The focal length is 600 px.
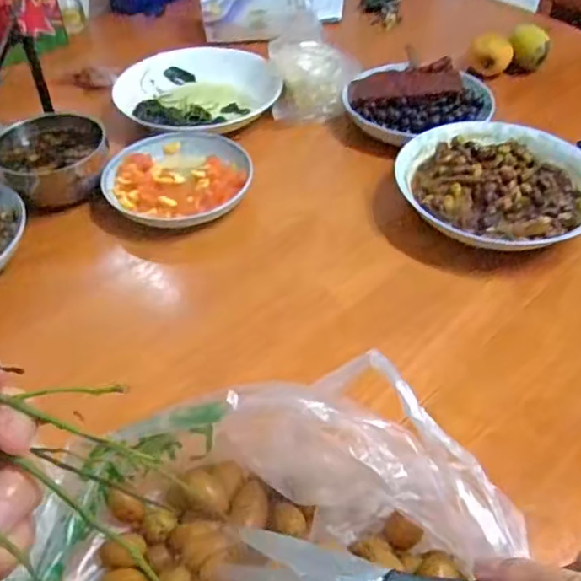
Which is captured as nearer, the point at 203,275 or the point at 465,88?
the point at 203,275

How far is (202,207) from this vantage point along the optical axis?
1.970 ft

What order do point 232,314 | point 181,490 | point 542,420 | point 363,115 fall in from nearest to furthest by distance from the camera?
1. point 181,490
2. point 542,420
3. point 232,314
4. point 363,115

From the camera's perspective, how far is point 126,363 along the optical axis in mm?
486

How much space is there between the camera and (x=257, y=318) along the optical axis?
525mm

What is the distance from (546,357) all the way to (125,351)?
1.126ft

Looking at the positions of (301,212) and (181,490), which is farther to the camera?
(301,212)

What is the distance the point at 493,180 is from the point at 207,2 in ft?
1.753

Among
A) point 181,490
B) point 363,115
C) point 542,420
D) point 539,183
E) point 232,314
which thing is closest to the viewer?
point 181,490

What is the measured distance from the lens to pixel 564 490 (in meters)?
0.402

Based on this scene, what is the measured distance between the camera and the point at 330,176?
0.666 metres

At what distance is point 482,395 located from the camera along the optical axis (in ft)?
1.509

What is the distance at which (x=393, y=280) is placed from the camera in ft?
1.783

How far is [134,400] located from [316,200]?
0.293 meters

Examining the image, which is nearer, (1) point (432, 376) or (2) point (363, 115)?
(1) point (432, 376)

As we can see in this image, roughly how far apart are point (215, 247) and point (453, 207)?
236 mm

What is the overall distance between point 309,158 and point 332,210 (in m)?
0.102

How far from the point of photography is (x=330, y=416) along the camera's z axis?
1.102 feet

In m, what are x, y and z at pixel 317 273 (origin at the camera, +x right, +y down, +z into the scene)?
(0.025, -0.016, 0.558)

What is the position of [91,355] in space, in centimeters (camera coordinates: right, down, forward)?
(-16.3, 5.3, 48.8)

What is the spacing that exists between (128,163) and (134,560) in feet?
1.422

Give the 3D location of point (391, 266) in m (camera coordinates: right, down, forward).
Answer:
(0.094, -0.023, 0.558)

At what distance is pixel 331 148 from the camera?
0.708 m
